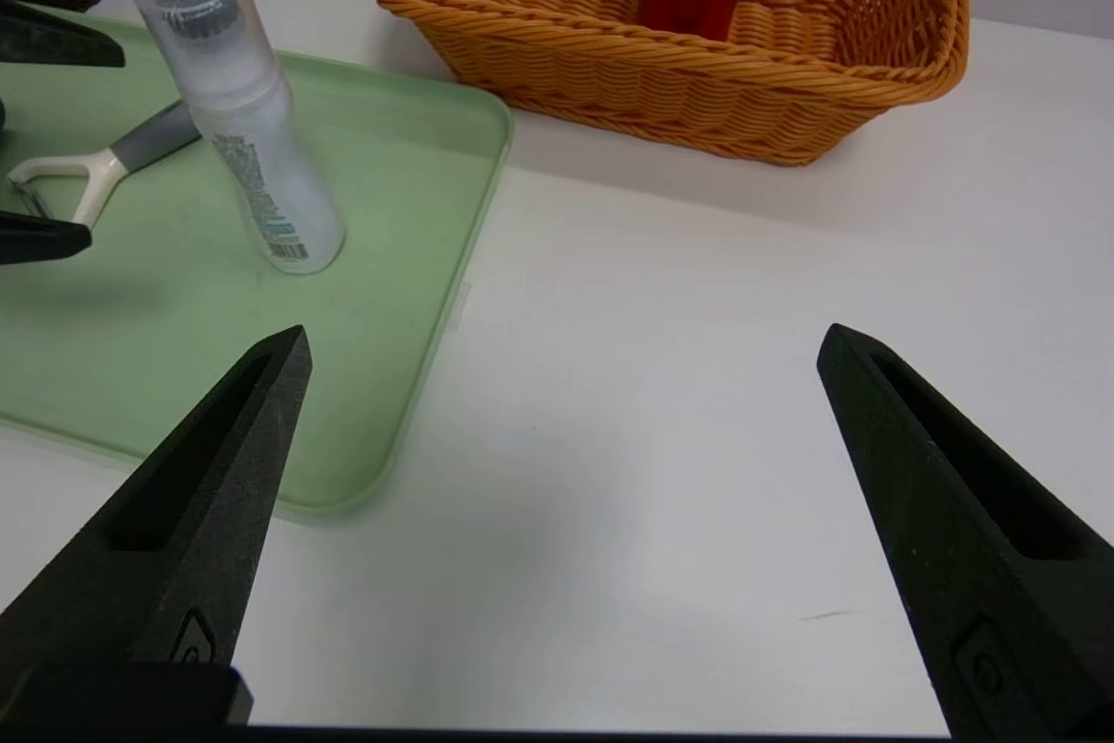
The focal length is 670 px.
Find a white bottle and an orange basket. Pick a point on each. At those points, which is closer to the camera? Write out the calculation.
White bottle: pixel (207, 32), depth: about 23.4 cm
Orange basket: pixel (758, 96), depth: about 32.9 cm
Compare the depths: 23.4 < 32.9
Closer to the camera: white bottle
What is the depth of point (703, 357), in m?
0.336
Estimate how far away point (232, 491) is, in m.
0.086
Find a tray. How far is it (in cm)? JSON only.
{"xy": [74, 347], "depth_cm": 34.1}
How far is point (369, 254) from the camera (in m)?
0.363
